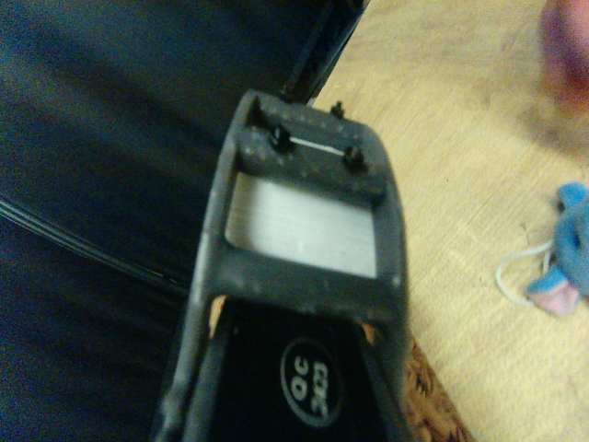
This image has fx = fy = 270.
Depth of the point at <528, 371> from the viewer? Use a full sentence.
The point at <528, 371> lies at roughly 4.9 inches from the camera.

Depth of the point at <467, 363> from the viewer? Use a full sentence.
The point at <467, 363> lies at roughly 5.9 inches from the camera.

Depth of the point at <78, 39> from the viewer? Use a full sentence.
The point at <78, 39> lies at roughly 20.2 inches from the camera.

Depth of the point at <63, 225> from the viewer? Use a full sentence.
The point at <63, 225> lies at roughly 23.4 inches from the camera.

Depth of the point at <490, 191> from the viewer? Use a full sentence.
The point at <490, 191> lies at roughly 7.2 inches from the camera.

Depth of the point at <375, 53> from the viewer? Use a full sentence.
The point at <375, 53> lies at roughly 18.0 inches from the camera.

